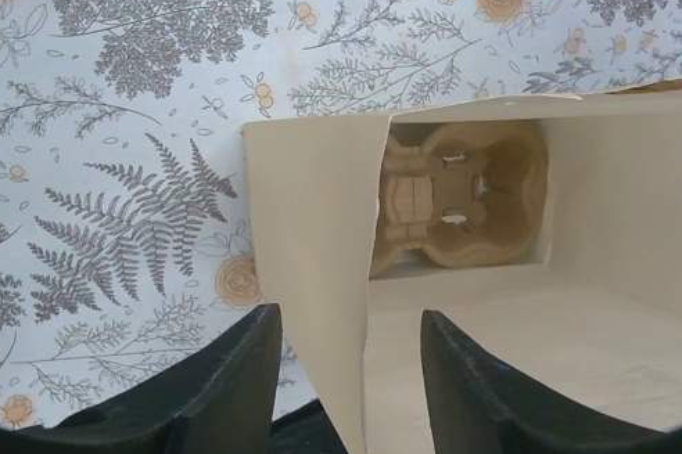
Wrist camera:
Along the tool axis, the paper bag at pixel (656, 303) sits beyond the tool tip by 10.4 centimetres.
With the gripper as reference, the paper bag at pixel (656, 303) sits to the right.
